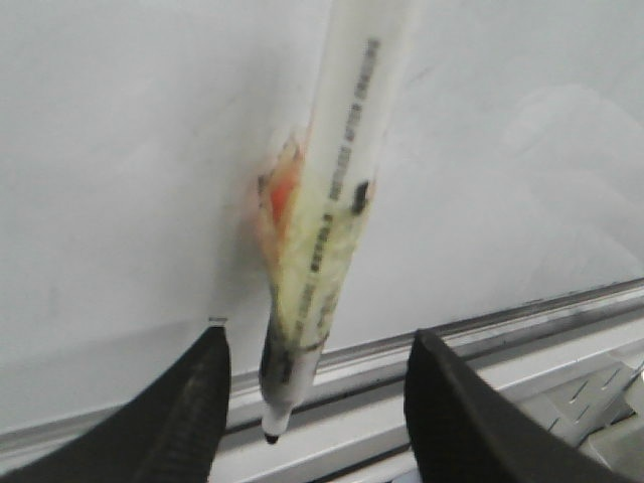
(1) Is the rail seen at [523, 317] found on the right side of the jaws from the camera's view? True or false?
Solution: True
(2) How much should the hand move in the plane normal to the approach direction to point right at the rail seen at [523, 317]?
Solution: 3.6 in right, 1.8 in down
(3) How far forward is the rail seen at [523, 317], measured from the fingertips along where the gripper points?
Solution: 3.7 in
